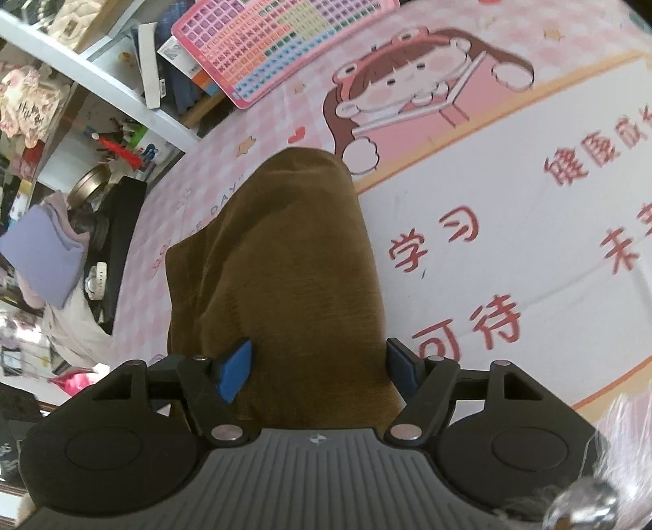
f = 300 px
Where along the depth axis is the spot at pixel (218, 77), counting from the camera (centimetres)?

40.2 cm

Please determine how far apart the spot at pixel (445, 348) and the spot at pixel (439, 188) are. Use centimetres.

10.5 cm

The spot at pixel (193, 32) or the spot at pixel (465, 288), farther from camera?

the spot at pixel (193, 32)

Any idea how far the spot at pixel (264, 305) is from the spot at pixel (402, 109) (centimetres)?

21.1 cm

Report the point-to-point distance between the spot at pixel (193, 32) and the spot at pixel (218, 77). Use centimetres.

10.1 cm

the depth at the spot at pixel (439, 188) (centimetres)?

18.7 cm

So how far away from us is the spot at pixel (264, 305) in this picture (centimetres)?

14.2 cm

